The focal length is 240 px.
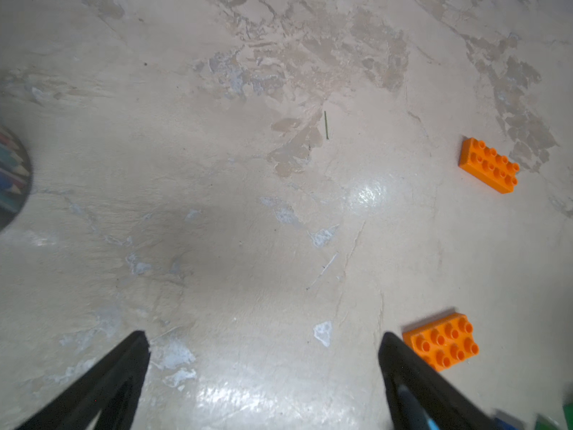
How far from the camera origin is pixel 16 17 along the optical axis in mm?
154

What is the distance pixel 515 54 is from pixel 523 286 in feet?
0.906

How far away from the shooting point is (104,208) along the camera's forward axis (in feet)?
0.510

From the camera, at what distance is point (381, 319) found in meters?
0.211

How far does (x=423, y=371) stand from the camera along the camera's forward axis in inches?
3.09

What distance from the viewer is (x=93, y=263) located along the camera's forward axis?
0.487 feet

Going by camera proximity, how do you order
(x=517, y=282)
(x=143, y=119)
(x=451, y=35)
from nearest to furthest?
(x=143, y=119) < (x=517, y=282) < (x=451, y=35)

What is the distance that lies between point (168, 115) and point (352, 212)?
0.562ft

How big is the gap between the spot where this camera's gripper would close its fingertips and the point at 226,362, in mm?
91

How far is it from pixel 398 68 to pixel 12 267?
0.364 m

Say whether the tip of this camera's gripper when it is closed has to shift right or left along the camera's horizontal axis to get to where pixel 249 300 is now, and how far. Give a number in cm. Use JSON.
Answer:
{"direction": "left", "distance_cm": 2.0}

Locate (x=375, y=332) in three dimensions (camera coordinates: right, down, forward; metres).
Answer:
(0.072, 0.090, 0.207)

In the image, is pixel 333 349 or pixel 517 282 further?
pixel 517 282

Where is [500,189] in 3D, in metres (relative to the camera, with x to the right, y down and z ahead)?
(0.227, -0.026, 0.278)

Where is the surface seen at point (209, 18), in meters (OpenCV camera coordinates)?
(-0.069, -0.164, 0.205)

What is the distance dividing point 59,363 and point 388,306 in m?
0.237

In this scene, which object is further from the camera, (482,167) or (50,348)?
(482,167)

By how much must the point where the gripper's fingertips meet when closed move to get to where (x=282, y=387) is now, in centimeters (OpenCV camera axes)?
(0.5, 6.8, 8.0)

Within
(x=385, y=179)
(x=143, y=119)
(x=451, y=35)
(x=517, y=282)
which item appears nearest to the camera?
(x=143, y=119)

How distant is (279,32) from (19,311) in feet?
0.932

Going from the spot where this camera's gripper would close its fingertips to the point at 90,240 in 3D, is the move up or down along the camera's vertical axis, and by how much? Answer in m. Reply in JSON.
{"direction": "up", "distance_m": 0.032}

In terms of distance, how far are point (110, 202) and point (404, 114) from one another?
10.99 inches

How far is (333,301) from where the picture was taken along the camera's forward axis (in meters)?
0.200

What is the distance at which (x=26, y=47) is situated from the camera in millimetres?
154

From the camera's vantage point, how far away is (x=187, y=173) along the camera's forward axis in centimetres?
17.8

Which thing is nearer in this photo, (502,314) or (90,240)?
(90,240)

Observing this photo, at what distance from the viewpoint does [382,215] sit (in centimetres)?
22.9
